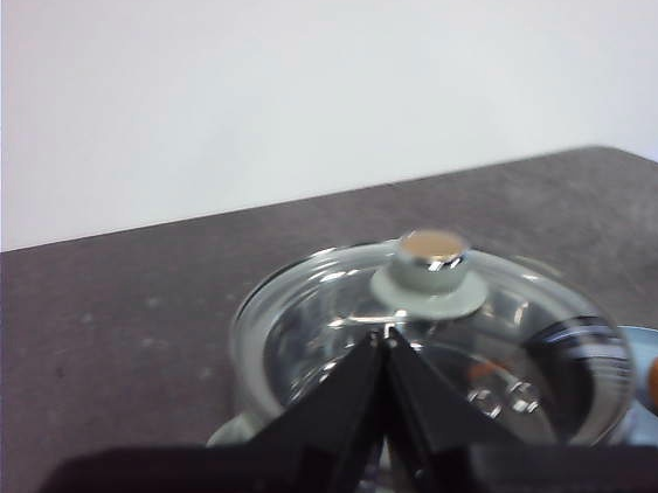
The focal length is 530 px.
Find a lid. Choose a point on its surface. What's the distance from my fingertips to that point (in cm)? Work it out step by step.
Where the fingertips would meet: at (382, 343), depth ≈ 13.3 cm
Lid: at (520, 344), depth ≈ 38.4 cm
Ahead = object depth − fingertip depth = 38.4 − 13.3 = 25.1 cm
Right of the fingertips ≈ 10.0 cm
Down from the fingertips ≈ 5.1 cm
Total distance = √(ahead² + right² + down²) = √(25.1² + 10.0² + 5.1²) = 27.5 cm
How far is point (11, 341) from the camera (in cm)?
52.5
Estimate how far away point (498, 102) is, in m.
0.977
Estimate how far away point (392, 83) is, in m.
0.847
